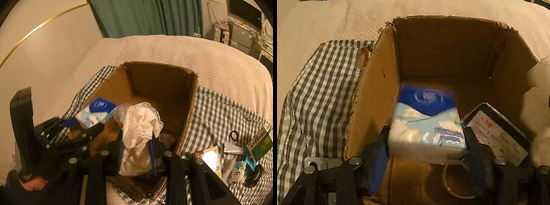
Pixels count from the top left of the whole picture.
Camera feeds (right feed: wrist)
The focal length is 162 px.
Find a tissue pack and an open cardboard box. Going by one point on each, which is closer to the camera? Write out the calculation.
Tissue pack: pixel (426, 124), depth ≈ 10.0 cm
Open cardboard box: pixel (454, 46), depth ≈ 27.2 cm
Comparison: 10.0 < 27.2
Answer: tissue pack
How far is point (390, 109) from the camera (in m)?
0.240
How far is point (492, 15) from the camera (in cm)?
43.7
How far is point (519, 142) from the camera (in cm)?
17.7
